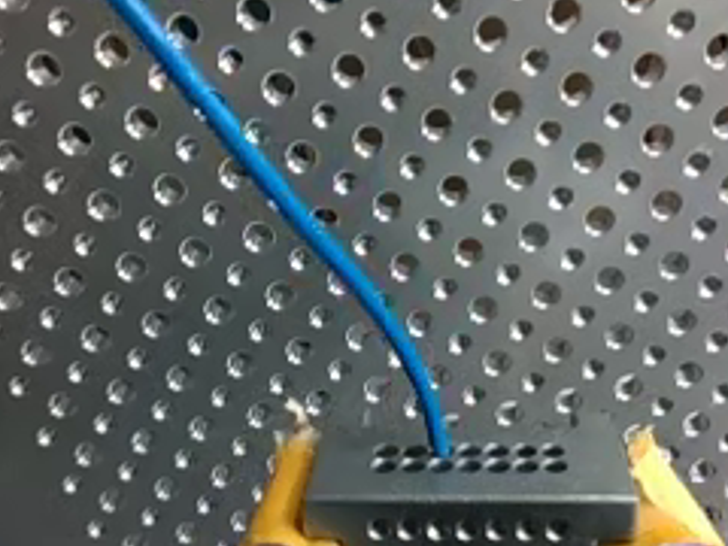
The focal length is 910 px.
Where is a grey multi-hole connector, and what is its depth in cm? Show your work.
Pixel: (529, 502)
Edges: (306, 504), (633, 485)
Size in the image = sqrt((633 - 306)^2 + (504 - 485)^2) = 328 px
Actual size ≈ 4.0 cm
Distance from the camera = focal length * actual size / size in the image = 910 * 4.0 / 328 = 11.1 cm
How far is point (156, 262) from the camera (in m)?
0.276
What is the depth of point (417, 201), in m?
0.269
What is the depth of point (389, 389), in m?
0.300
